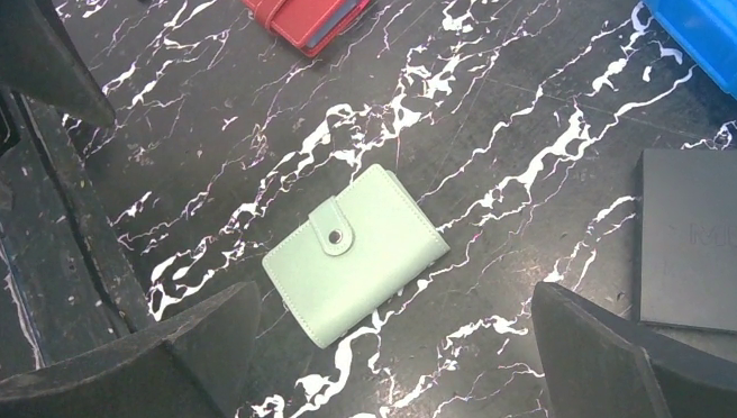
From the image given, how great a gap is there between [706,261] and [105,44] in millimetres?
533

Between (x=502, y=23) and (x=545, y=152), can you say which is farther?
(x=502, y=23)

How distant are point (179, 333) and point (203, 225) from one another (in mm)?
296

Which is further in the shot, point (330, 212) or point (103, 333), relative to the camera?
point (103, 333)

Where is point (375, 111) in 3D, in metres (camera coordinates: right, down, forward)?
(0.006, -0.072, 0.367)

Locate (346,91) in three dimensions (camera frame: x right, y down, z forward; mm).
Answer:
(-16, -90, 381)

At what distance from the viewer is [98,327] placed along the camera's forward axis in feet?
1.289

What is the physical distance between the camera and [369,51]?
38.6 centimetres

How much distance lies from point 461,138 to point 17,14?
0.888 feet

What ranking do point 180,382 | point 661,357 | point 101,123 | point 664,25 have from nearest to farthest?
1. point 661,357
2. point 180,382
3. point 664,25
4. point 101,123

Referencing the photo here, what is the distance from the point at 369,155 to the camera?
357mm

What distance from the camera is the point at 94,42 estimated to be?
0.500 meters

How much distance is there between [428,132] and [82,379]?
0.970 feet

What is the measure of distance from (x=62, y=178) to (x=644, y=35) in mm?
489

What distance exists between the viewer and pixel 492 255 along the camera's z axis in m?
0.304

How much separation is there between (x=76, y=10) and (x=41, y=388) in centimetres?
56.9

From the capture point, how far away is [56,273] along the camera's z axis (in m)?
0.424

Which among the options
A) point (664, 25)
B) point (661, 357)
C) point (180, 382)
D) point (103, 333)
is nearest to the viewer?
point (661, 357)

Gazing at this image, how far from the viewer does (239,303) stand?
5.37 inches

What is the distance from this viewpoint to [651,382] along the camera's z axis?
76mm

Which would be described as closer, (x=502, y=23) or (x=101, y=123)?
(x=101, y=123)

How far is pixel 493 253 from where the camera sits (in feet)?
0.998

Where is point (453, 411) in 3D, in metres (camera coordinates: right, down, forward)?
(0.051, 0.121, 0.282)
